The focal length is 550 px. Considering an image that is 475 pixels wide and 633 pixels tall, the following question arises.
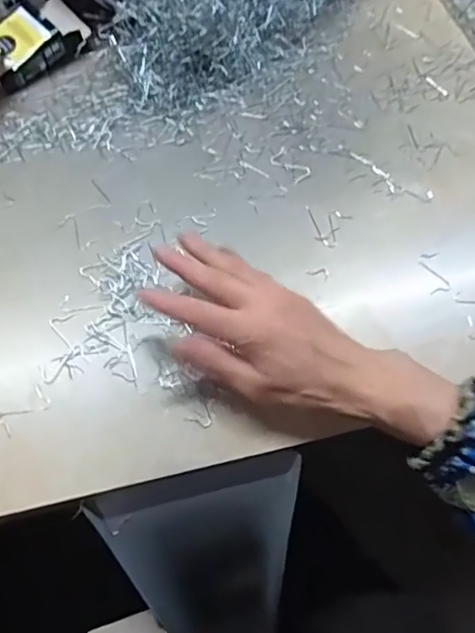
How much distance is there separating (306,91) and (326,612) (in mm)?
476

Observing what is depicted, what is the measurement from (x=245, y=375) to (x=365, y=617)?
12.26 inches

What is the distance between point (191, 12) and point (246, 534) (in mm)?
438

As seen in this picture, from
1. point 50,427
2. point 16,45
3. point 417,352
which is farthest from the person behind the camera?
point 16,45

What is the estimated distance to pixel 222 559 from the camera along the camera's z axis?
391 mm

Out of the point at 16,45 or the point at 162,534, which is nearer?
the point at 162,534

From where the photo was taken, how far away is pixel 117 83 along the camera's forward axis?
1.647 feet

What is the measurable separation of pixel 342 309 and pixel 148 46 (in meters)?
0.288

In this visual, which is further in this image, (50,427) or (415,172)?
(415,172)

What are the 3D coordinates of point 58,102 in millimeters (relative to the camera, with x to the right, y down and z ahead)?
(-163, -195, 492)

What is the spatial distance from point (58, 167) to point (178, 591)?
0.348 meters

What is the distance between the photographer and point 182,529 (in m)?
0.383

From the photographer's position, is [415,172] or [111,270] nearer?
[111,270]

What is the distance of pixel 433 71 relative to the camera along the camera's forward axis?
0.546m

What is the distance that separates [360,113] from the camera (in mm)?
513

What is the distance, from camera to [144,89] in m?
0.490

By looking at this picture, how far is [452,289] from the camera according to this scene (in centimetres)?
43.6

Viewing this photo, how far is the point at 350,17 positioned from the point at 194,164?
241 millimetres

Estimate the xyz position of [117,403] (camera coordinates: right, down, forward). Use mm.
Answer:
(-83, 61, 375)

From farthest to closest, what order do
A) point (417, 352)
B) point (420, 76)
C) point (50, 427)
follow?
point (420, 76), point (417, 352), point (50, 427)

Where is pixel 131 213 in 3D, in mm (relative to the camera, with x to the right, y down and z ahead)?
(-87, -84, 445)

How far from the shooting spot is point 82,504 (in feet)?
1.161

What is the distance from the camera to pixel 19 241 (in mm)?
424
